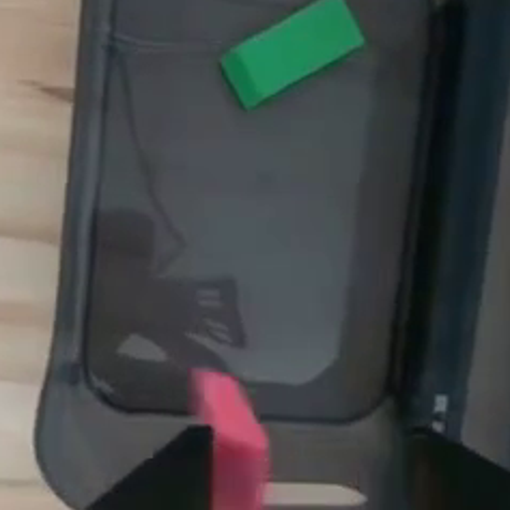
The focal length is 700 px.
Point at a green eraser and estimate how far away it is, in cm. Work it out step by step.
Position in the image: (291, 48)
Edge pixels: (228, 86), (353, 15)
Size in pixels = √((353 − 228)² + (86 − 15)²) = 144 px
Real size ≈ 5.2 cm
Distance from the camera = focal length × real size / size in pixels = 700 × 5.2 / 144 = 25.3 cm
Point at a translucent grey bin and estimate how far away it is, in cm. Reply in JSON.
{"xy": [211, 222], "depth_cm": 24.9}
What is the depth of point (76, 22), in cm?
24.0
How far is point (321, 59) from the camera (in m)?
0.248
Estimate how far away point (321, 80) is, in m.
0.254
